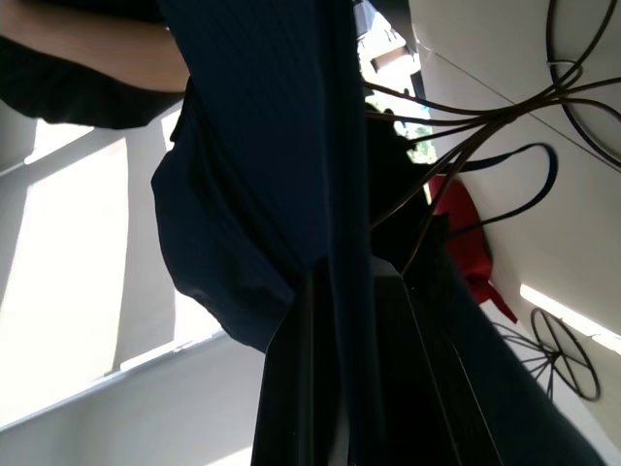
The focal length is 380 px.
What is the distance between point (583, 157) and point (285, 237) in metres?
0.305

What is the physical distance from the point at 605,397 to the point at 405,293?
2.110 ft

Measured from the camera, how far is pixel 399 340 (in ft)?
0.216

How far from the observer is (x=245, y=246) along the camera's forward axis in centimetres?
14.4

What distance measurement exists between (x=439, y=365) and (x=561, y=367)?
735 millimetres

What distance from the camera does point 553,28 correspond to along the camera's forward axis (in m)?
0.287

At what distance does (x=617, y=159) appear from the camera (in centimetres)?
28.1

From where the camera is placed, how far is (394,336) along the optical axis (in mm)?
67

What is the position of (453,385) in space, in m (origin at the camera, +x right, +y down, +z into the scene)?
(0.023, 0.025, 0.062)

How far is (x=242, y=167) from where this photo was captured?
13.4cm

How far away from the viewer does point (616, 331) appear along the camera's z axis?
16.10 inches

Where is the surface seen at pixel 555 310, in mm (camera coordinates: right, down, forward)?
(358, 111, 553)

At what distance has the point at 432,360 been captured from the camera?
0.213 ft

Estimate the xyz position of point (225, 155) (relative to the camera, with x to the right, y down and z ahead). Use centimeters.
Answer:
(-3.0, -2.8, 13.7)

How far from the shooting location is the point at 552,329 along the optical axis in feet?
1.977
